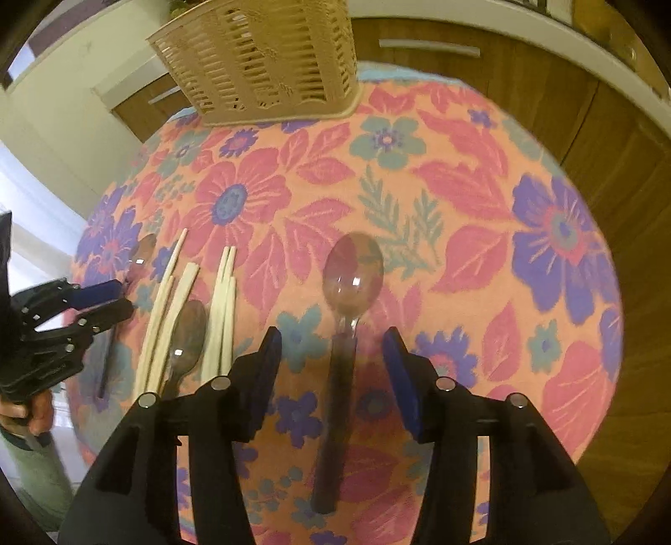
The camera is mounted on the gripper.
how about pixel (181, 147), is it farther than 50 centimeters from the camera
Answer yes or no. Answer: No
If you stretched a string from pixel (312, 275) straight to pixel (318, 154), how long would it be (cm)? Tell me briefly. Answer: Going straight from pixel (312, 275) to pixel (318, 154) covers 10.0 centimeters.
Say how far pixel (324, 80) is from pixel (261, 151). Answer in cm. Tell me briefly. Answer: A string stretched from pixel (324, 80) to pixel (261, 151) would measure 8.2 centimeters.
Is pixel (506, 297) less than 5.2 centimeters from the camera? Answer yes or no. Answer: No
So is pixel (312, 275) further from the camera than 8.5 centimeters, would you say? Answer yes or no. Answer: Yes
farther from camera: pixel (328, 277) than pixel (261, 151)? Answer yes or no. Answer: No
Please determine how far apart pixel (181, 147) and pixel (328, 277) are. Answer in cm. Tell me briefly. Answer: As the crow flies, pixel (181, 147) to pixel (328, 277) is 24.9 centimeters.
